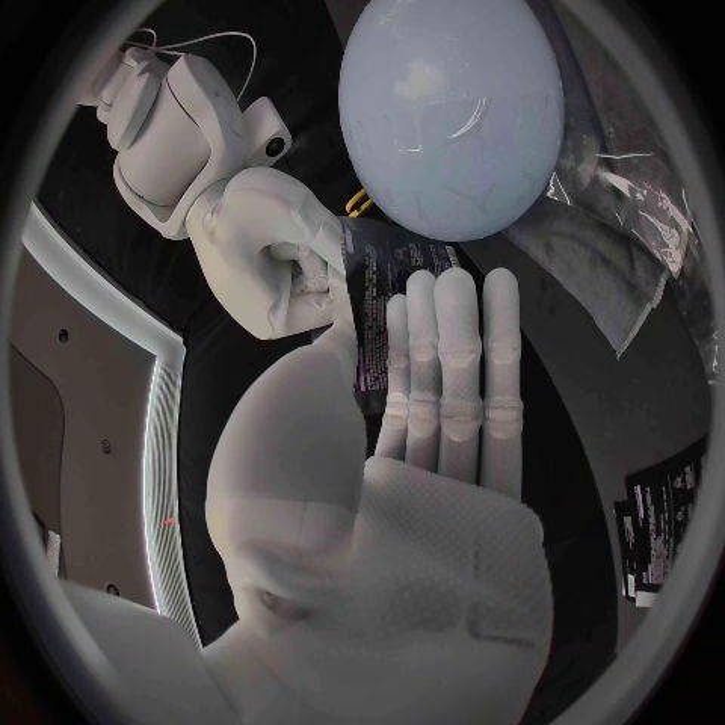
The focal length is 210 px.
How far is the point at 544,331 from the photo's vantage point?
0.690 ft

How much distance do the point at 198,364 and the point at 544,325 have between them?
1.529 m

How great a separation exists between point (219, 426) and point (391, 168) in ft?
3.544

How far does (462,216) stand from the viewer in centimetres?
10.7

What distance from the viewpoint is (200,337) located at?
111.4 cm

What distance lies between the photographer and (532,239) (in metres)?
0.172

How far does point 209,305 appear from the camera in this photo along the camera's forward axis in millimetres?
1089

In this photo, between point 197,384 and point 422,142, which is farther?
point 197,384

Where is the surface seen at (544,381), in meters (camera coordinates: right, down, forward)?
(0.264, 0.020, 0.230)

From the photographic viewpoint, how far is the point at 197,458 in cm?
83.2

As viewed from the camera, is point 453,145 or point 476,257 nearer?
point 453,145

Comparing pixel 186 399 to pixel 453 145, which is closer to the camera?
pixel 453 145

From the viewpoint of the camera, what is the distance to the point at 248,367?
2.831 ft

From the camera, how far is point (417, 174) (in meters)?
0.095

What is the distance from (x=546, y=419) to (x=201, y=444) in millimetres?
1320

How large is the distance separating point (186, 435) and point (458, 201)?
1.436 m

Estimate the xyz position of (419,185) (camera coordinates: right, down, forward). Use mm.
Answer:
(32, -84, 100)
